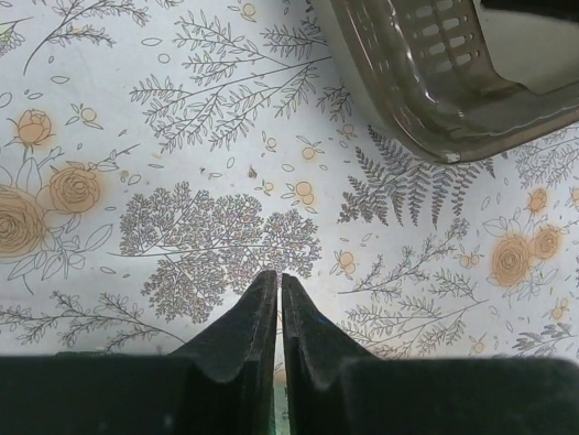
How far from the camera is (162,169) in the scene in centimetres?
26.3

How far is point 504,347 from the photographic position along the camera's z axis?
1.205 ft

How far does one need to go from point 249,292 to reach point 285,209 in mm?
171

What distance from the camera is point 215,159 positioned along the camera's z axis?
27.3 centimetres

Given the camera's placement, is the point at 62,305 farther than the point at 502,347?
No

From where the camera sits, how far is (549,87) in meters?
0.332

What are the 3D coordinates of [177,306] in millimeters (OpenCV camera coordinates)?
(-71, 57, 273)

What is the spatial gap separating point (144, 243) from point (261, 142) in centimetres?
9.8

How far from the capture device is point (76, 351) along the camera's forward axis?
0.836 ft

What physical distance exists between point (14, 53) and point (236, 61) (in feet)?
0.402

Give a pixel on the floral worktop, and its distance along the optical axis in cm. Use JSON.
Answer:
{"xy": [105, 129], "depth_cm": 25.1}

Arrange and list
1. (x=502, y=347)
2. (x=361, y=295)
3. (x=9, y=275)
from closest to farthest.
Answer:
(x=9, y=275)
(x=361, y=295)
(x=502, y=347)

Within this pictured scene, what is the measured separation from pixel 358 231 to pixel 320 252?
3.2 cm

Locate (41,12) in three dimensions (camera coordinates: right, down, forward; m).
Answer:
(-0.136, -0.112, 0.236)

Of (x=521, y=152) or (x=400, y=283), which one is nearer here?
(x=400, y=283)

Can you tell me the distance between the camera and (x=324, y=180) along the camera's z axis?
0.298 metres

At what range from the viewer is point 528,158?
0.357 meters

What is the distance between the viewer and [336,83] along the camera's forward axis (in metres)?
0.294
